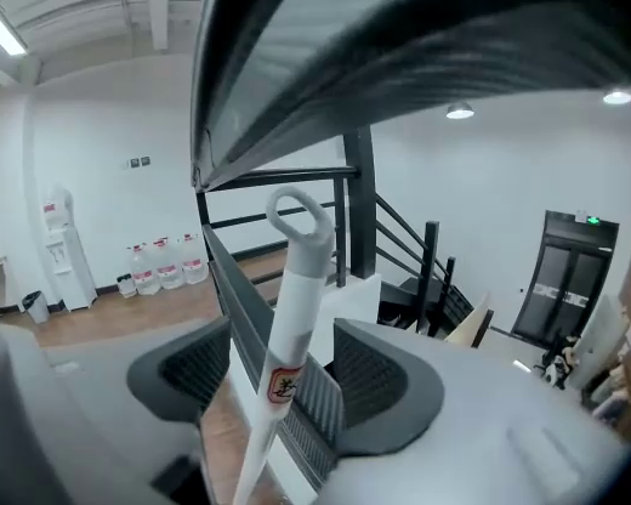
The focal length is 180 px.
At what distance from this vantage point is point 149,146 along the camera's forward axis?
123.7 cm

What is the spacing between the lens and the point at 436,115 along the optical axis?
3466mm

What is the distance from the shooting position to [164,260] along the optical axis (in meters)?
1.526

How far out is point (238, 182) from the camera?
0.782 metres

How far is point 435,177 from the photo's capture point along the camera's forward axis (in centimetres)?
401.7

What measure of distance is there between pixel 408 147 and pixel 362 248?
159.15 inches

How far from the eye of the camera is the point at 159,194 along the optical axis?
1.461 metres

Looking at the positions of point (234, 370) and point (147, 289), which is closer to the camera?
point (234, 370)

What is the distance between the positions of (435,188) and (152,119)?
18.141ft

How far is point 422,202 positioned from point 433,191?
0.382 meters

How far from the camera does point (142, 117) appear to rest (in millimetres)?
1070

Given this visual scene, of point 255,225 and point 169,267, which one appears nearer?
point 169,267

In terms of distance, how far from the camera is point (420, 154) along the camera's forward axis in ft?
13.327

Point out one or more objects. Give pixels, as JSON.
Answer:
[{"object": "handle", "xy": [290, 324]}]

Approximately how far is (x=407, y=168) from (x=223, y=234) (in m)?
4.330

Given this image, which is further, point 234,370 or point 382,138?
point 382,138

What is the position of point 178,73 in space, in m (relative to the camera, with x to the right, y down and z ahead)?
(-1.434, -1.962, 1.091)

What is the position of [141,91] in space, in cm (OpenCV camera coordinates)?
(-177.8, -167.2, 93.7)
